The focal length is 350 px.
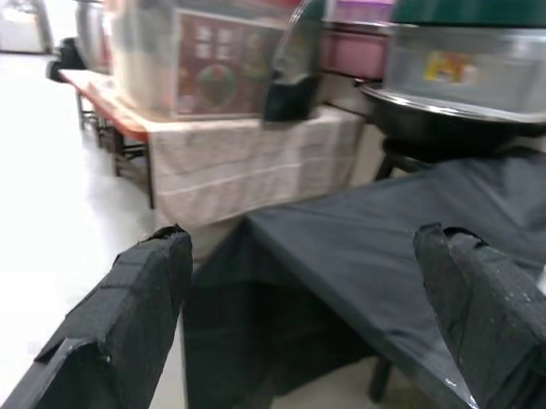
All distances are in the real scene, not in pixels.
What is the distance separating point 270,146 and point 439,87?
409mm

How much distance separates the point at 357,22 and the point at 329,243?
0.813 meters

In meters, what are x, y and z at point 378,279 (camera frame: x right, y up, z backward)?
(0.095, -0.069, -0.306)

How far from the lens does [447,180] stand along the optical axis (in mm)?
545

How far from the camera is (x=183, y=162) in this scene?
76.6 cm

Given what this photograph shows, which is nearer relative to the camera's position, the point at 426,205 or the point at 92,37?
the point at 426,205

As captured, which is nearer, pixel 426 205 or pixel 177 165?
pixel 426 205

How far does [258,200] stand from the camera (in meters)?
0.951

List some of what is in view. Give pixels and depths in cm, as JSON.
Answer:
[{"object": "black-draped table", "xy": [384, 247], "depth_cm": 35.2}]

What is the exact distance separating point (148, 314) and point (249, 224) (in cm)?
29.4

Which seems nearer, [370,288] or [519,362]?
[519,362]

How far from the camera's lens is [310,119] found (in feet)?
3.049

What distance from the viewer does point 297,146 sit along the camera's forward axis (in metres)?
0.927

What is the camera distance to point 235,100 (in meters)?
0.821

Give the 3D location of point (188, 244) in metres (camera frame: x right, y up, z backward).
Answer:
(-0.025, -0.013, -0.105)

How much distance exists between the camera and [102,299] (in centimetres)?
6.8

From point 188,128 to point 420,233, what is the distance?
0.687 meters

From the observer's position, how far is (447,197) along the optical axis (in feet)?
1.599
